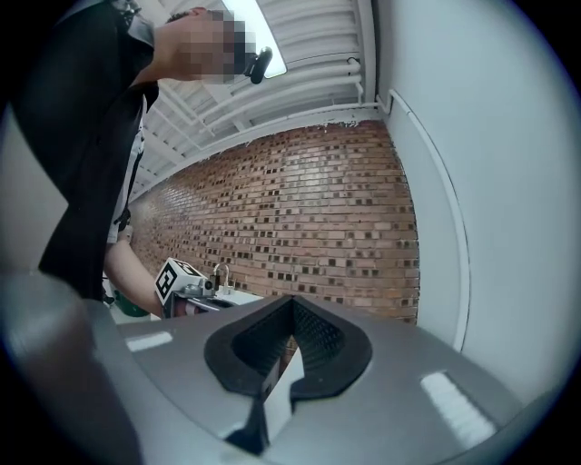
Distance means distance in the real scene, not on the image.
distance from the point at (279, 281) to the point at (395, 257):
77.0 centimetres
distance from the point at (286, 178) to the point at (379, 145):
83.7 centimetres
distance from the point at (266, 159) to the point at (407, 163):
121.2 centimetres
nearest pick (the point at (279, 281), the point at (286, 178)):
the point at (279, 281)
closer: the point at (407, 163) or the point at (177, 227):
the point at (407, 163)
measured depth of the point at (379, 145):
93.8 centimetres
the point at (266, 159) compared to the point at (395, 257), nearer:
the point at (395, 257)
